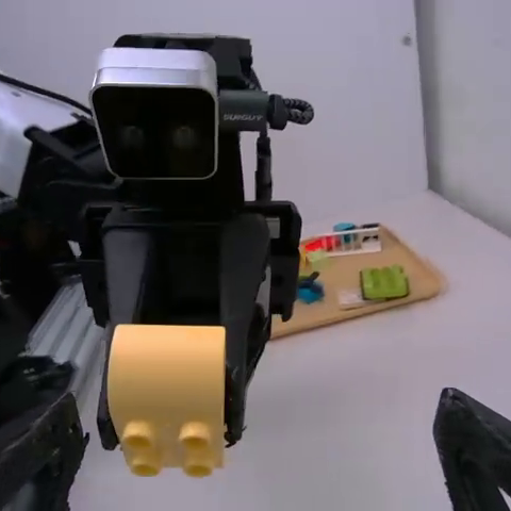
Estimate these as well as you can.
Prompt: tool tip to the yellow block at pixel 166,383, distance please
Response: 31 millimetres

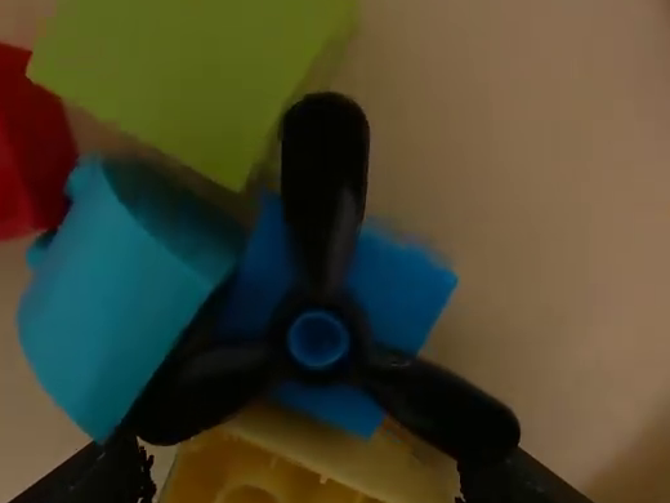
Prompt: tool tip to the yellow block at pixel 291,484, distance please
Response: 12 millimetres

